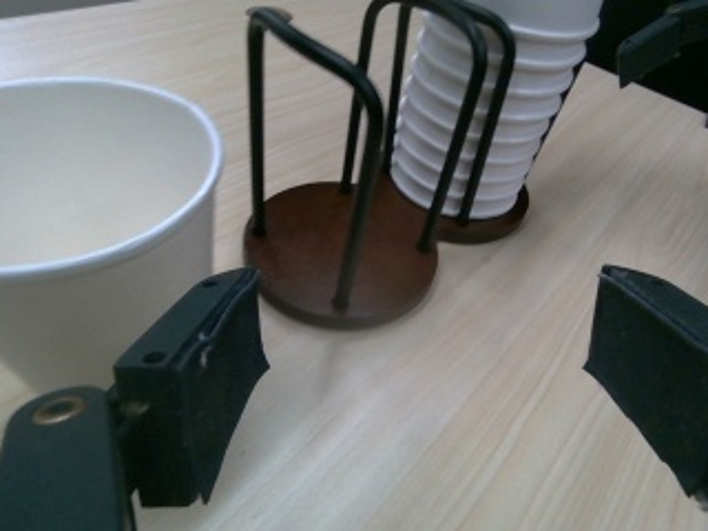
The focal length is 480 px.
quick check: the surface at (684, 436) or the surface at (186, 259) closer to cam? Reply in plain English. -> The surface at (684, 436) is closer to the camera.
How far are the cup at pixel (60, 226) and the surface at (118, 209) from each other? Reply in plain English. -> Just about 2.0 centimeters.
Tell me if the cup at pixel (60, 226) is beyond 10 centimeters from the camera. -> yes
